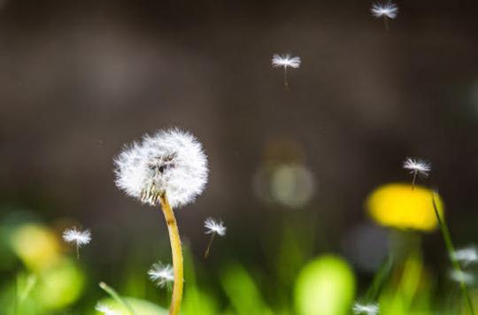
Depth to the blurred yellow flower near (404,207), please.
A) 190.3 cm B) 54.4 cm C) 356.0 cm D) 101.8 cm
B) 54.4 cm
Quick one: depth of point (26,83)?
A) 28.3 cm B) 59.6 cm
B) 59.6 cm
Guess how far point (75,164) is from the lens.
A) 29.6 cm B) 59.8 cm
B) 59.8 cm
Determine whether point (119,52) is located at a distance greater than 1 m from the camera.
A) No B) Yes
A) No
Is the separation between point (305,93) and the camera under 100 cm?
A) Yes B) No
A) Yes
